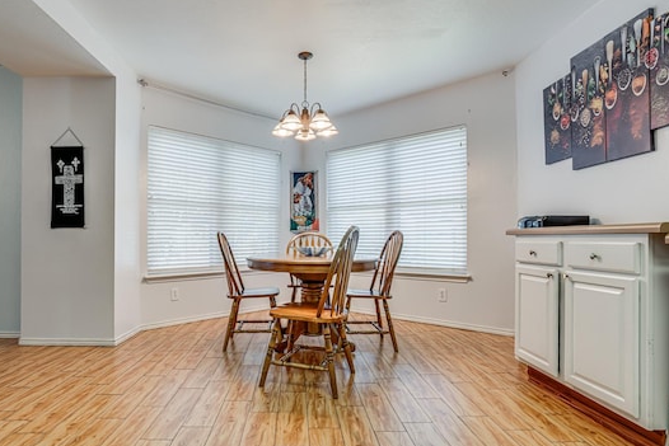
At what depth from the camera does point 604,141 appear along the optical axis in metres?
2.55

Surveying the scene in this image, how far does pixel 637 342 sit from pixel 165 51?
11.8 feet

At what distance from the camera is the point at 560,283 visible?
2084mm

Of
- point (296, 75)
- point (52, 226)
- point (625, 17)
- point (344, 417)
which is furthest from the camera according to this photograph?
point (296, 75)

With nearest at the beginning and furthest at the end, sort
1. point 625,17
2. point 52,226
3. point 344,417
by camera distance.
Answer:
point 344,417 < point 625,17 < point 52,226

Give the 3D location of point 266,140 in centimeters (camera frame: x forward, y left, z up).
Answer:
(475, 87, 103)

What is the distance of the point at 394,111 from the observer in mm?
4374

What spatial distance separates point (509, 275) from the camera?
11.7ft

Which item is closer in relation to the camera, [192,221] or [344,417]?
[344,417]

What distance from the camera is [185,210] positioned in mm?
4026

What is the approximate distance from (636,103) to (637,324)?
4.51 feet

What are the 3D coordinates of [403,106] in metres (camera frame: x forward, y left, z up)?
(4.31, -0.75, 1.29)

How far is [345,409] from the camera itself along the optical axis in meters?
1.93

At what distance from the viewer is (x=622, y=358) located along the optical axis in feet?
5.52

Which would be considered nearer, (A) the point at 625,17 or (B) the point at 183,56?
(A) the point at 625,17

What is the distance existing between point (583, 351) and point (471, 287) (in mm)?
1889

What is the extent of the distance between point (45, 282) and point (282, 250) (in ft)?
8.45

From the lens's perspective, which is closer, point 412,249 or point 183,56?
point 183,56

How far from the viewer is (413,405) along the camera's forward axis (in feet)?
6.60

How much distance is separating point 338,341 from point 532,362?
3.83 ft

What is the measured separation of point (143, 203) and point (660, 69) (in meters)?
3.96

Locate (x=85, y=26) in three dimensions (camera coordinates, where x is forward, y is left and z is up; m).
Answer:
(2.65, 1.78, 1.41)

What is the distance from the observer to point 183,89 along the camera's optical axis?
3.89 m
